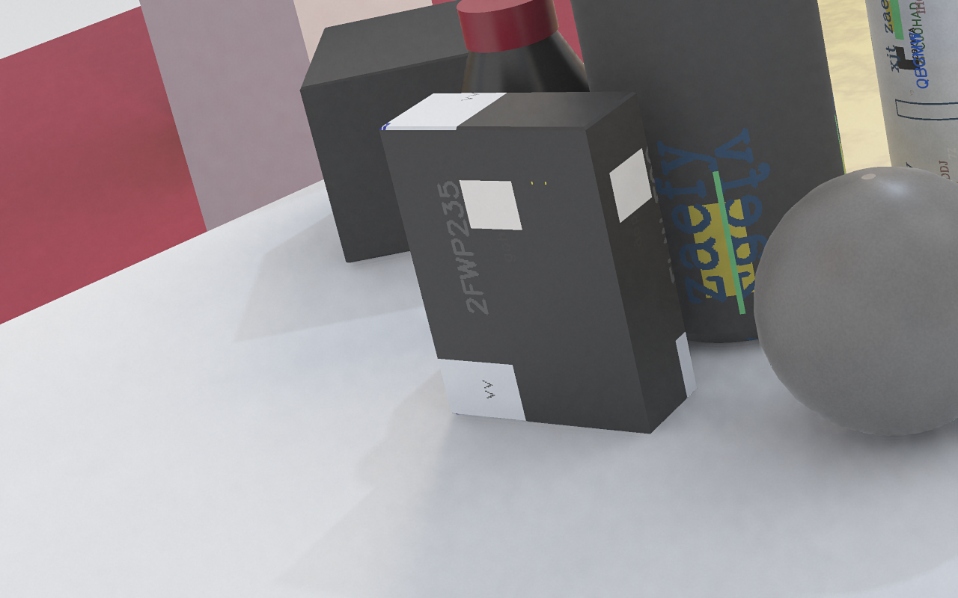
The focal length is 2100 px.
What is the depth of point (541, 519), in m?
0.568
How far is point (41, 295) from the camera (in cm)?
361.7
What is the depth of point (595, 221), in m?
0.575
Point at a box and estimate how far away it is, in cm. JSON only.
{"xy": [542, 257], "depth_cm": 59.2}
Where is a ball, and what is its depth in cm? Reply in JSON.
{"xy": [866, 300], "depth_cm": 52.6}
